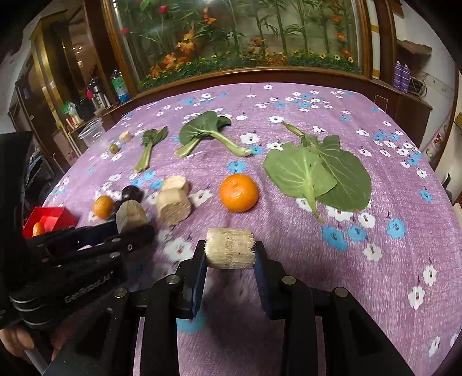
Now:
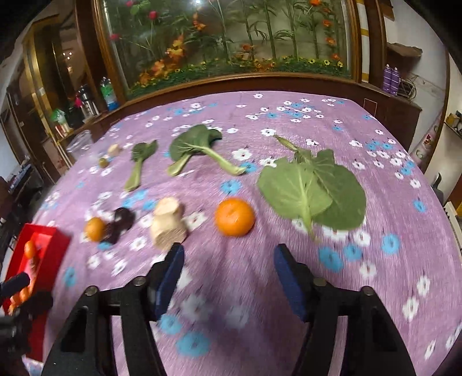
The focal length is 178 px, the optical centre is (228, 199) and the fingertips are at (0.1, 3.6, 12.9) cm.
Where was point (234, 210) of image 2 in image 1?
[238, 186]
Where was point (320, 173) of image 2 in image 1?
[326, 157]
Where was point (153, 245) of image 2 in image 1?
[158, 218]
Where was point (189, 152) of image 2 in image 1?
[198, 136]
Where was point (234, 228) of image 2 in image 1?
[237, 204]
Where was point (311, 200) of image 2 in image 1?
[316, 181]
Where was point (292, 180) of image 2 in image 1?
[297, 162]
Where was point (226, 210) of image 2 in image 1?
[231, 186]
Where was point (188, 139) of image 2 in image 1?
[197, 125]
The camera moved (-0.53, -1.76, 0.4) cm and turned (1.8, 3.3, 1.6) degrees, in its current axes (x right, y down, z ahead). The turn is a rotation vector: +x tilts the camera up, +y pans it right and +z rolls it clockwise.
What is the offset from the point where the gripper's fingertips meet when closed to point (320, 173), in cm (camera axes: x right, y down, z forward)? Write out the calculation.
Same point in image 1: (326, 157)
Lens distortion: too large to triangulate
Depth by eye ≈ 19.4 cm
Right of the camera ≈ 11.3 cm
Down from the camera ≈ -3.2 cm
From the fingertips = (right, down, depth) − fingertips = (11.3, -3.2, 19.4) − (0.1, 3.6, 12.9) = (11.2, -6.8, 6.5) cm
Would the fingertips close on that exact spot? no
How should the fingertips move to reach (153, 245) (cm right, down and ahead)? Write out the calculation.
Same point in image 1: (158, 218)
Lens distortion: too large to triangulate
Depth by eye ≈ 16.8 cm
Right of the camera ≈ -7.8 cm
Down from the camera ≈ 4.8 cm
From the fingertips = (right, down, depth) − fingertips = (-7.8, 4.8, 16.8) − (0.1, 3.6, 12.9) = (-7.9, 1.2, 3.9) cm
Would the fingertips close on that exact spot? no
